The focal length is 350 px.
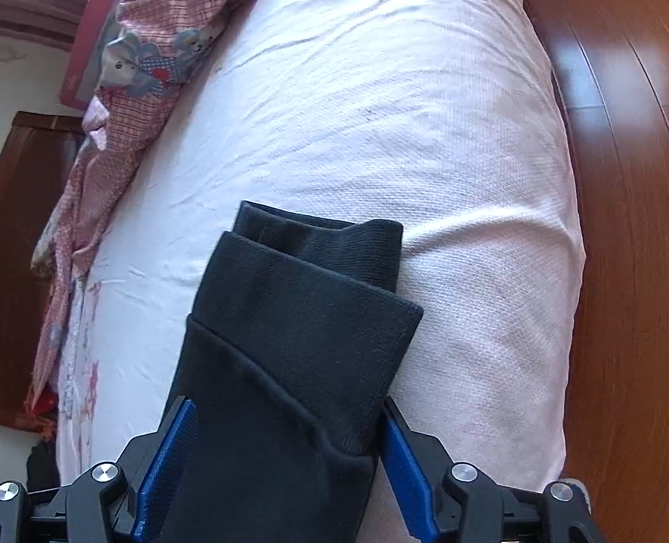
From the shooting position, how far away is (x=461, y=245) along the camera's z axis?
0.143m

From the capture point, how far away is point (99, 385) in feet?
1.521

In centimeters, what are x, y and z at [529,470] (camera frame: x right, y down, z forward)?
(9.7, 8.9, 13.1)

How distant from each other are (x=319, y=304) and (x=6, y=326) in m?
2.061

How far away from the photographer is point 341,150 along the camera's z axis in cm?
18.7

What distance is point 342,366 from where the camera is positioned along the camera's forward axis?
0.123 m

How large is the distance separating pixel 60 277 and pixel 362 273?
48.40 inches

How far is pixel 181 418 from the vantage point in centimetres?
9.8

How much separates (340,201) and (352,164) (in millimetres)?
22

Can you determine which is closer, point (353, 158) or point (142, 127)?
point (353, 158)

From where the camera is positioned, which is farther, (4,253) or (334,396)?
(4,253)

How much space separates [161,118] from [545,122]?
0.534m

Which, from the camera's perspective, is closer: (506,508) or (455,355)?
(506,508)

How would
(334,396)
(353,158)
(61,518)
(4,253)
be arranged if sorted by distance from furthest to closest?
(4,253) → (353,158) → (334,396) → (61,518)

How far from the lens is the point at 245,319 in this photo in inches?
6.53

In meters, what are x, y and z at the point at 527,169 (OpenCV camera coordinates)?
(0.097, -0.053, 0.153)

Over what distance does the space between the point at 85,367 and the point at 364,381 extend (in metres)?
0.752

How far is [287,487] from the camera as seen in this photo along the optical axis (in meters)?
0.130

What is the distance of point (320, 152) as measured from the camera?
19.7 cm

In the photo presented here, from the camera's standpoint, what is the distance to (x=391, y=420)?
0.105 metres

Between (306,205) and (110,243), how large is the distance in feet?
2.019

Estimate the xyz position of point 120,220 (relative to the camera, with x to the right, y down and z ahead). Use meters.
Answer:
(-0.395, -0.107, 0.577)

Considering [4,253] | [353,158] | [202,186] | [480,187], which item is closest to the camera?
[480,187]
